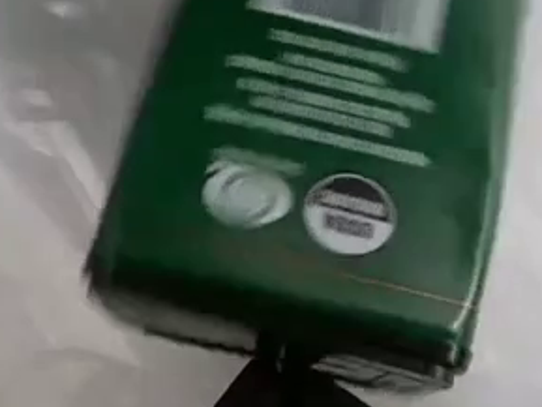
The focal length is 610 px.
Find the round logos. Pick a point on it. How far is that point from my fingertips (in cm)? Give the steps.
Where the fingertips would meet: at (279, 381), depth ≈ 10.9 cm
Round logos: at (351, 214), depth ≈ 9.6 cm
Forward = object depth - fingertip depth = 9.6 - 10.9 = -1.3 cm
Right of the fingertips ≈ 1.0 cm
Down from the fingertips ≈ -2.9 cm
Total distance = sqrt(forward^2 + right^2 + down^2) = sqrt((-1.3)^2 + 1.0^2 + (-2.9)^2) = 3.3 cm
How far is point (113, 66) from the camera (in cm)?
14.3
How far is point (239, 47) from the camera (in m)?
0.100
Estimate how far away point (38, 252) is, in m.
0.140
